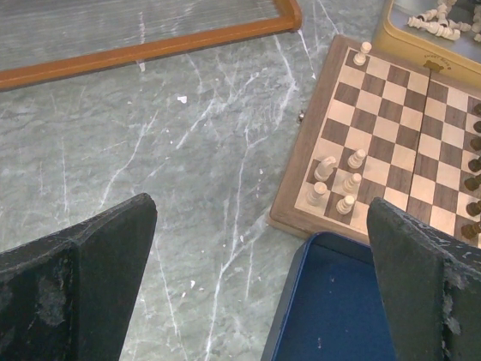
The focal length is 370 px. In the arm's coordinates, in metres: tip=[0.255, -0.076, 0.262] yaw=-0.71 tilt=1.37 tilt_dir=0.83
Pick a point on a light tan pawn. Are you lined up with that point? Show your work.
Light tan pawn: pixel (325, 168)
Where the gripper would land if it went straight down: (225, 290)
Offset right in the picture ≈ 0.096 m
Offset up in the picture ≈ 0.123 m
Picture right, in the arm's axes = (cos(yaw), sin(yaw)) = (cos(-0.71), sin(-0.71)) = (0.758, -0.652)
Picture up, in the arm's axes = (-sin(yaw), cos(yaw)) = (0.652, 0.758)
Move = offset right × picture right + offset up × picture up = 0.096 × (0.758, -0.652) + 0.123 × (0.652, 0.758) = (0.153, 0.031) m
New position = tip + move = (0.255, -0.076) + (0.153, 0.031) = (0.408, -0.045) m
Length of the move = √(0.153² + 0.031²) = 0.156 m
Lined up (within 0.02 m)? 0.156 ≥ 0.02, so no
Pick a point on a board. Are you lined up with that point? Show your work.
Board: pixel (390, 110)
Where the gripper would land if it went straight down: (225, 290)
Offset right in the picture ≈ 0.194 m
Offset up in the picture ≈ 0.225 m
Picture right, in the arm's axes = (cos(yaw), sin(yaw)) = (cos(-0.71), sin(-0.71)) = (0.758, -0.652)
Picture up, in the arm's axes = (-sin(yaw), cos(yaw)) = (0.652, 0.758)
Move = offset right × picture right + offset up × picture up = 0.194 × (0.758, -0.652) + 0.225 × (0.652, 0.758) = (0.294, 0.044) m
New position = tip + move = (0.255, -0.076) + (0.294, 0.044) = (0.549, -0.032) m
Length of the move = √(0.294² + 0.044²) = 0.297 m
Lined up (within 0.02 m)? 0.297 ≥ 0.02, so no
